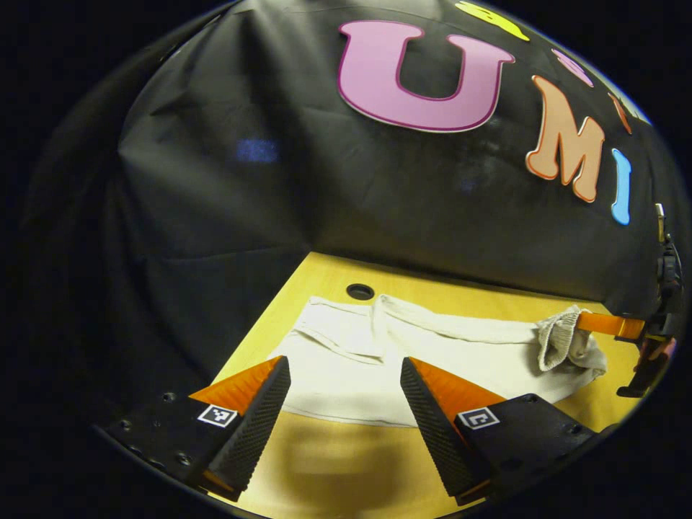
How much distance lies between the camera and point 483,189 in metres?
0.16

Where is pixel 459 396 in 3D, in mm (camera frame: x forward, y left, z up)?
(78, -52, -71)

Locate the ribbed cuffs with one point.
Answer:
(564,339)

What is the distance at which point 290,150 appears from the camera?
17.7 cm

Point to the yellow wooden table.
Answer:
[323,461]

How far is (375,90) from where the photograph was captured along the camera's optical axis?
0.13m

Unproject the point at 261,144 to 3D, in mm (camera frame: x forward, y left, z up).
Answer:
(174, 77, 117)

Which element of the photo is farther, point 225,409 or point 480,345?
point 480,345

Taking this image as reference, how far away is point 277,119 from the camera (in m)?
0.16

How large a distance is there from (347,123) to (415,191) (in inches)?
3.35

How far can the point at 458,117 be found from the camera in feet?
0.42

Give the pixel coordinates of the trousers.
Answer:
(342, 383)

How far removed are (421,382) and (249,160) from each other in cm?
23.3

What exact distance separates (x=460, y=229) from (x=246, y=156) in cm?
21.3

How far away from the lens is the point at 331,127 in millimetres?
158

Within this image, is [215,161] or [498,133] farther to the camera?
[215,161]

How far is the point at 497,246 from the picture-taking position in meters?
0.20

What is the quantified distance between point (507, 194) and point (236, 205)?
255 mm

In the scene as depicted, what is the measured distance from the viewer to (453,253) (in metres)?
0.21
